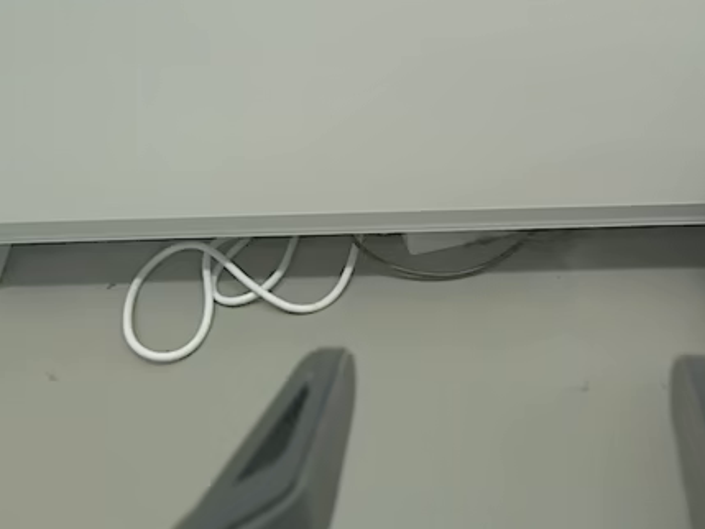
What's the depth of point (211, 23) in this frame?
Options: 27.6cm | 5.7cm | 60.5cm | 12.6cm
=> 60.5cm
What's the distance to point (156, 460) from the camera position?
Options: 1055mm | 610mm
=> 610mm
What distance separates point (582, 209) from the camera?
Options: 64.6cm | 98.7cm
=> 64.6cm
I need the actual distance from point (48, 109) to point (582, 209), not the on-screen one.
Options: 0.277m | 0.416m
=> 0.416m
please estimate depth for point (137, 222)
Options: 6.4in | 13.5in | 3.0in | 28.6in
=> 28.6in
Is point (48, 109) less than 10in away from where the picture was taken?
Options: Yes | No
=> No
